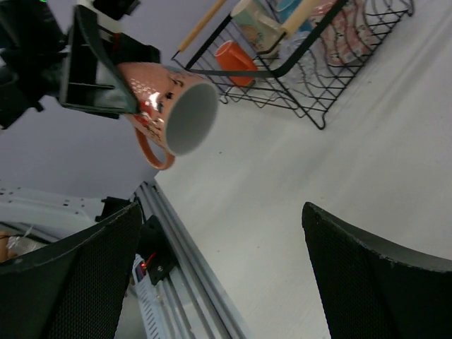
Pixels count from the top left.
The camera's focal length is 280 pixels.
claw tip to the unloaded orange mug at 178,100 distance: 13.0 cm
